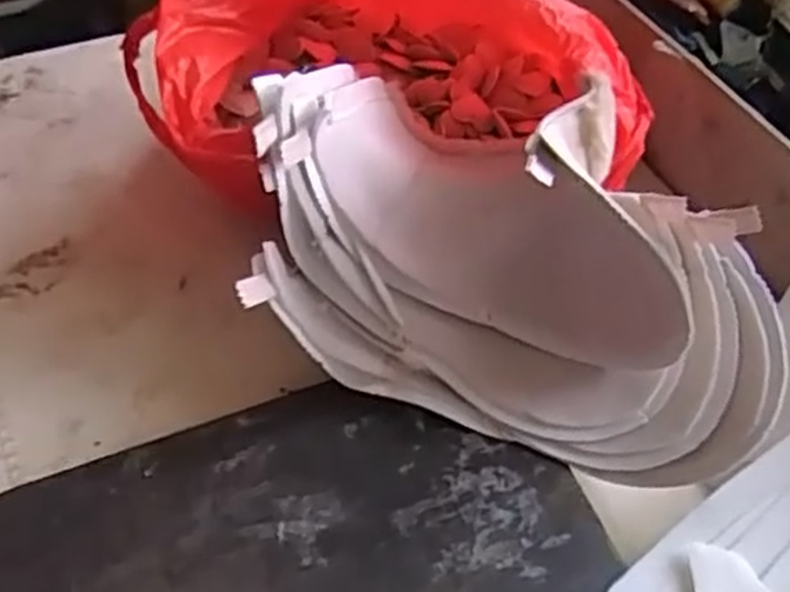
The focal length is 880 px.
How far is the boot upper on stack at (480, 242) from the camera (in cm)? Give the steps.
Endpoints: (335, 102), (680, 356)
True size: about 26.2 cm
Size in pixels = sqrt((680 - 335)^2 + (356 - 102)^2) = 428 px
Depth = focal length * true size / size in pixels = 880 * 26.2 / 428 = 53.9 cm
